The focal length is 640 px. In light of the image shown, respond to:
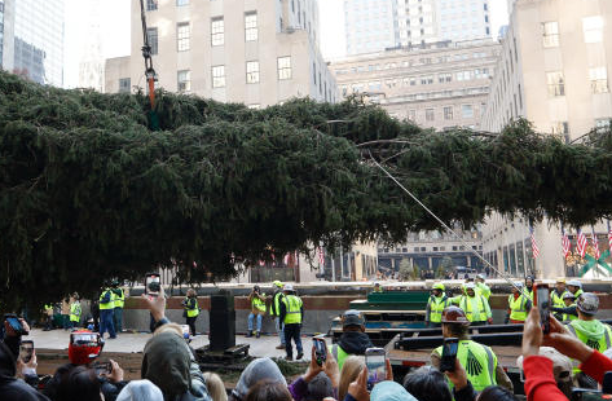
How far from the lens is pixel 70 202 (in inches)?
406

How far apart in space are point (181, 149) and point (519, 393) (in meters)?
6.65

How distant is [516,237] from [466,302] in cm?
4795

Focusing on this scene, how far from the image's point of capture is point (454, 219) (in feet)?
42.5

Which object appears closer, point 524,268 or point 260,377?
point 260,377

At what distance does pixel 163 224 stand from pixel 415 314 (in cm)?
973

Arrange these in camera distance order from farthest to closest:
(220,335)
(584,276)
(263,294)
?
(584,276)
(263,294)
(220,335)

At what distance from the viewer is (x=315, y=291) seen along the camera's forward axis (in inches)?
1238

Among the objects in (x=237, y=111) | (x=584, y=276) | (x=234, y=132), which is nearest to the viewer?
(x=234, y=132)

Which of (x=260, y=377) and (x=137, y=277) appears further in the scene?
(x=137, y=277)

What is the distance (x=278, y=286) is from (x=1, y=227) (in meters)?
11.3

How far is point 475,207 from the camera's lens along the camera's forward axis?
41.0ft

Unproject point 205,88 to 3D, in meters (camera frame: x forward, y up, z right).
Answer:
(59.08, 10.51, -9.58)

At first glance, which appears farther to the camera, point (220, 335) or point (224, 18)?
point (224, 18)

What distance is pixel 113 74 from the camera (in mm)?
67350

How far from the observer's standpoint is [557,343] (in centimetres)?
378

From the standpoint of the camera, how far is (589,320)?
901 centimetres

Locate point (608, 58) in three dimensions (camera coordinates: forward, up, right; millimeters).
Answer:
(51178, 10382, 21523)

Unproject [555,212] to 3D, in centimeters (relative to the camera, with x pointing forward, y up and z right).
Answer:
(1335, -22, 467)

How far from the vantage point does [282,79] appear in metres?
58.4

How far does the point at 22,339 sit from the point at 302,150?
584 cm

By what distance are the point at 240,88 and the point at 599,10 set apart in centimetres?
2853

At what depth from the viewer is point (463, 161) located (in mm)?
12383
